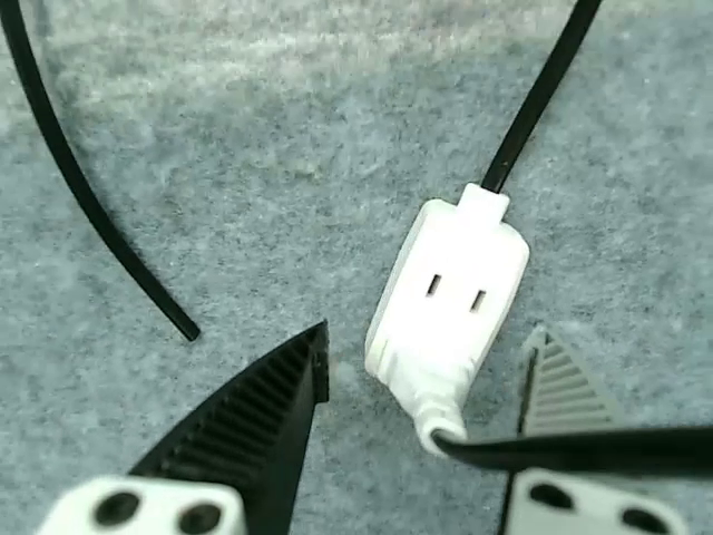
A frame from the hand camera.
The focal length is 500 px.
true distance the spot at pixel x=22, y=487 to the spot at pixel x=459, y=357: 17.1 cm
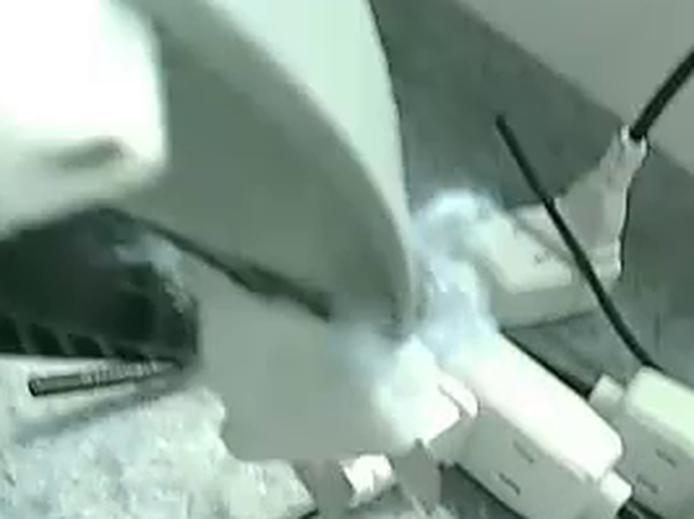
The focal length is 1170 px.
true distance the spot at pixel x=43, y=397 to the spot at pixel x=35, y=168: 23.1 cm
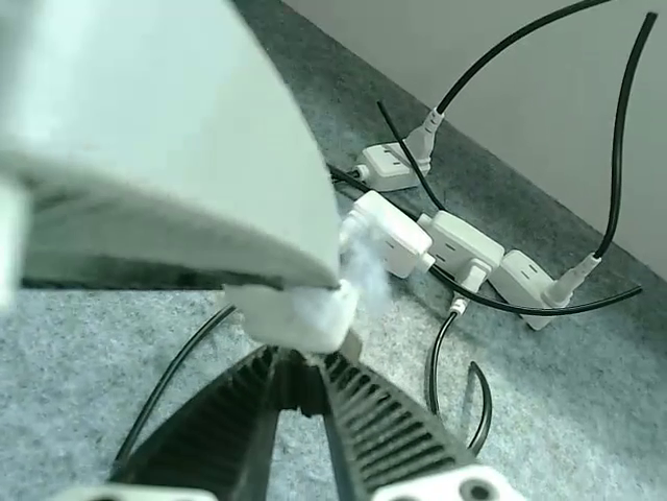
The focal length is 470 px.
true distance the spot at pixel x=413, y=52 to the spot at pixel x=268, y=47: 12.7 cm
